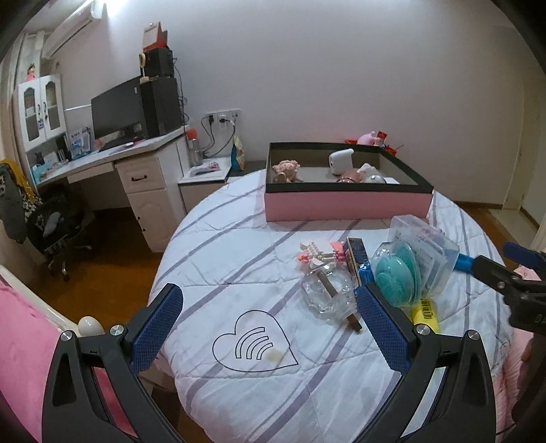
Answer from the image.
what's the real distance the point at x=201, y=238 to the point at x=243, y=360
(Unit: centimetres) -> 17 cm
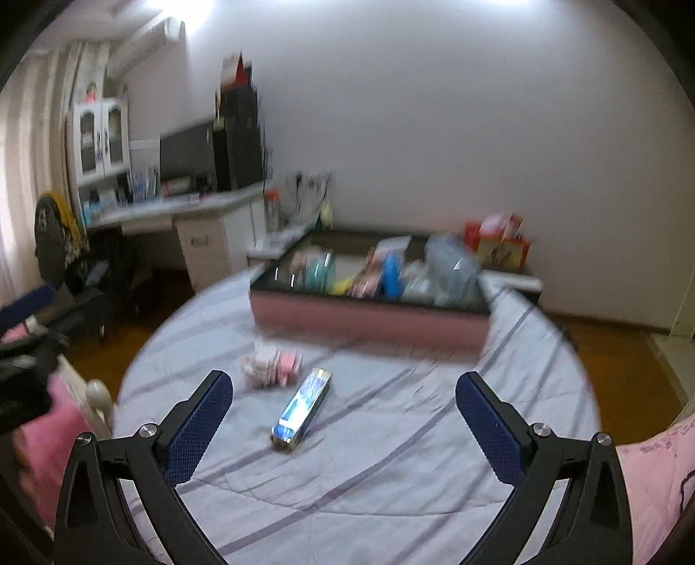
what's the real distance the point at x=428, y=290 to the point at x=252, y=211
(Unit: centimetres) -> 119 cm
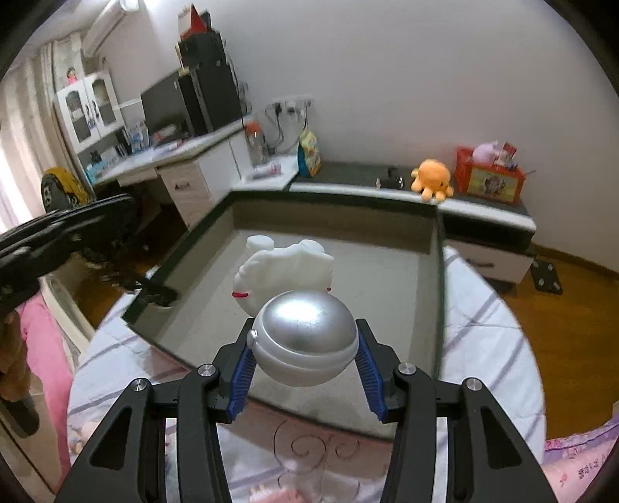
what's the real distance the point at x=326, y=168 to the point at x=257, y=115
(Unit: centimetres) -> 52 cm
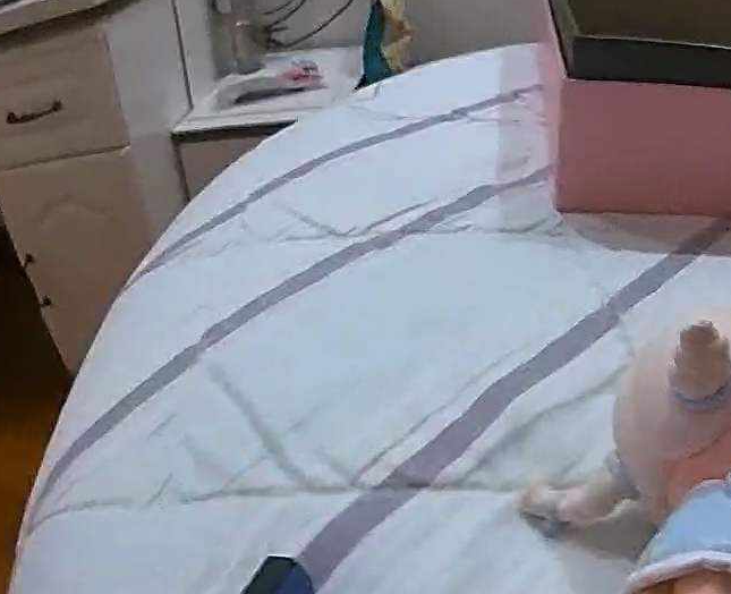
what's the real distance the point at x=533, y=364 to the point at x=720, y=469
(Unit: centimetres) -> 7 cm
